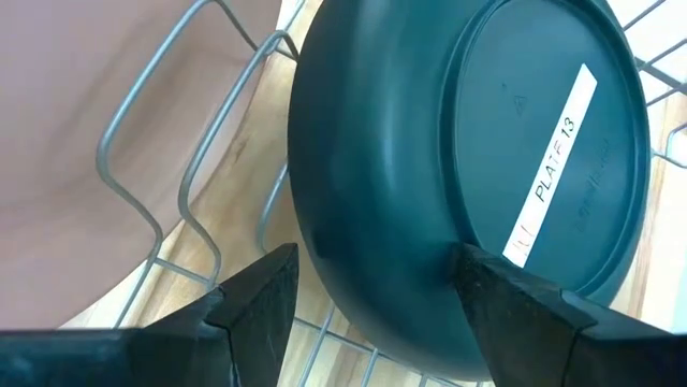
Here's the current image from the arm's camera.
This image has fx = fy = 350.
The forward distance from the fingertips along the approach axis to the rack near 268,47 is 8 centimeters.
Measured left/right from the fingertips, the rack near 268,47 sits 5 centimeters to the left.
The fingertips will meet the dark teal plate near 468,112 after a gripper-frame move of 3 centimeters to the right, 4 centimeters up and 2 centimeters forward.
The separation between the fingertips and the white label near 538,202 measures 6 centimeters.
